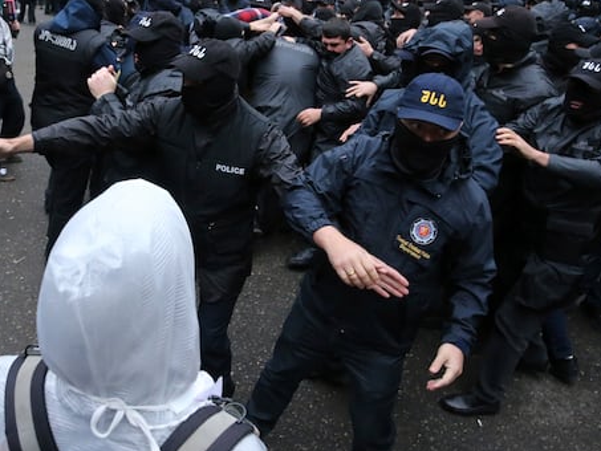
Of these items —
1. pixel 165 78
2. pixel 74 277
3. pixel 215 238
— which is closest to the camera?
pixel 74 277

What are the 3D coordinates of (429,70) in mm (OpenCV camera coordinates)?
(825, -995, 3637)

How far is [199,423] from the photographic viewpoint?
116 cm

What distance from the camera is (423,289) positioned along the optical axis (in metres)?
2.43

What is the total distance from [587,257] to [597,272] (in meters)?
1.32

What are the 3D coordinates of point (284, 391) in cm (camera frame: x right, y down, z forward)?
(-8, 78, 272)

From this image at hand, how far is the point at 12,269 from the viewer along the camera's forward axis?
14.2 ft

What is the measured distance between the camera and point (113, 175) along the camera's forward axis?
11.1ft

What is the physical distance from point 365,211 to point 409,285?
1.18 ft

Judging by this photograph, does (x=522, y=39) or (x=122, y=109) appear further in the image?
(x=522, y=39)

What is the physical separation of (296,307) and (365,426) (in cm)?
61

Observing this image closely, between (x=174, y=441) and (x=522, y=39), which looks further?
(x=522, y=39)

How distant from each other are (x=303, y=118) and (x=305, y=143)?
367mm

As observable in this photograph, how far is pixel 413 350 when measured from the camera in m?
4.05

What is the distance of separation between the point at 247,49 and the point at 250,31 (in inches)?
27.9

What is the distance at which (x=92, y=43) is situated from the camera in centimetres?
426

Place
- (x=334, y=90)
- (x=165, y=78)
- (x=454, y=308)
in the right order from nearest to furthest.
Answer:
(x=454, y=308) → (x=165, y=78) → (x=334, y=90)

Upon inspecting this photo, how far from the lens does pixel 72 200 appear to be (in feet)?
13.7

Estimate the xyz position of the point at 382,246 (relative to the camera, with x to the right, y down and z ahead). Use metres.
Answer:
(0.34, 0.08, 2.40)

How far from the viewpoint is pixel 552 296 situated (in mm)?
3239

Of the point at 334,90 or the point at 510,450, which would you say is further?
the point at 334,90

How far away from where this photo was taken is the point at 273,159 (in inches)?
108

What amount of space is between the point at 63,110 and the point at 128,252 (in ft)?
12.9
